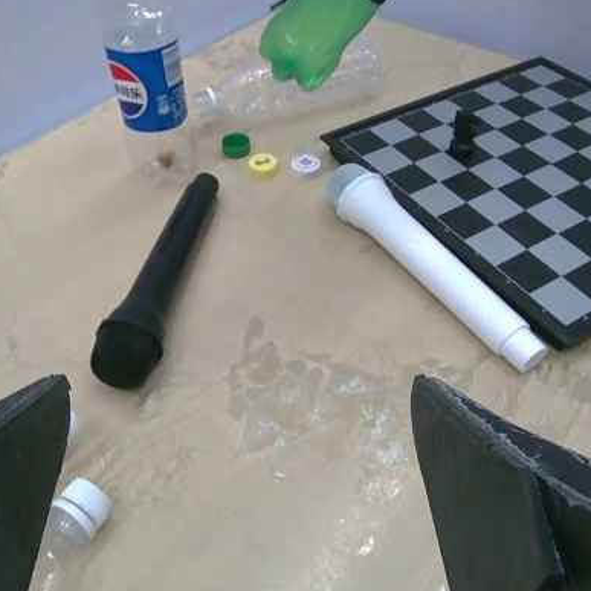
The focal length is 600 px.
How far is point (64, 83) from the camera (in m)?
0.695
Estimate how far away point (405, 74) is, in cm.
72.8
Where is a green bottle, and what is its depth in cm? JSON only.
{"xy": [327, 11], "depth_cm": 41.0}
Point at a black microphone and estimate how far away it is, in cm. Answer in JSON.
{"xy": [127, 352], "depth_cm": 40.3}
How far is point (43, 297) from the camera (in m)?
0.494
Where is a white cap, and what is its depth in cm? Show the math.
Position in the image: (83, 500)
Opposite edges: (65, 488), (103, 521)
Size in pixels = √((103 - 65)² + (521 - 488)²) = 50 px
Actual size ≈ 2.9 cm
Distance = focal length × actual size / size in pixels = 600 × 2.9 / 50 = 34.8 cm
